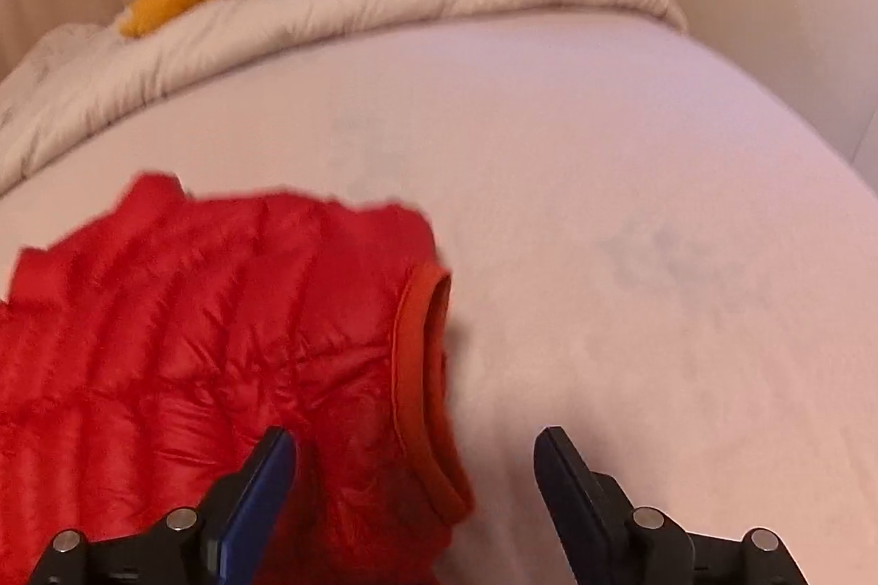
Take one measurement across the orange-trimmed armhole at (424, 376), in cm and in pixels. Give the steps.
Physical size ≈ 7.9 cm
Opposite edges: (414, 271), (439, 516)
Apparent size = √((439 − 414)² + (516 − 271)²) = 246 px
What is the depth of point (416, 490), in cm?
12.3
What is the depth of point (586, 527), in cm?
7.3
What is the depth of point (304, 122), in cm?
34.9
